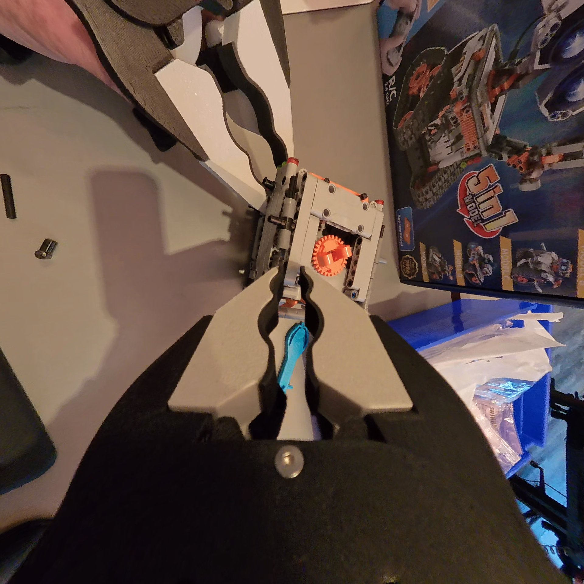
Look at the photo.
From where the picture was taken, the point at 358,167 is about 11.5 in away.
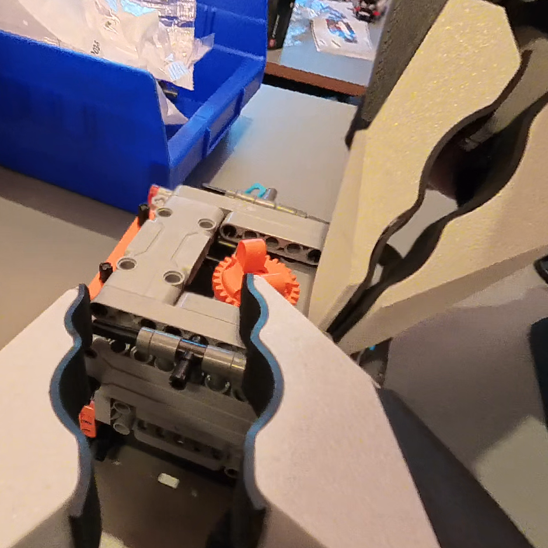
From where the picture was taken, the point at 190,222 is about 6.8 in away.
